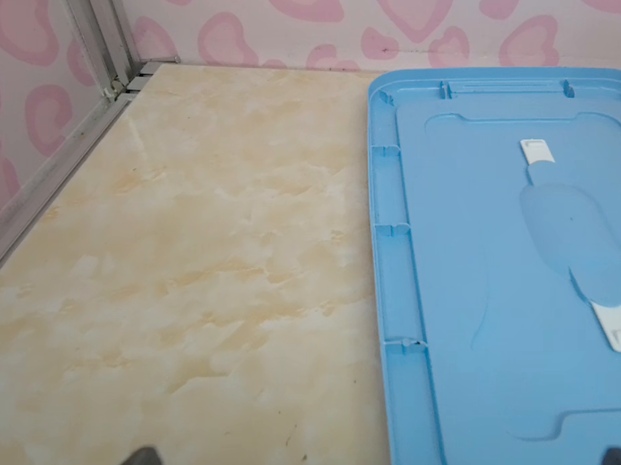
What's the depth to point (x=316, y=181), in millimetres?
314 millimetres.
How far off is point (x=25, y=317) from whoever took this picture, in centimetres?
26.1 centimetres.
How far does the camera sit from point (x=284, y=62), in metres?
0.463 metres.
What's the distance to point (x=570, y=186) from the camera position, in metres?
0.279 metres.
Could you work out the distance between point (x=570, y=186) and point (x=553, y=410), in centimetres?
15.2 centimetres.
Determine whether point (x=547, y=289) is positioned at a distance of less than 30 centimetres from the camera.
Yes.
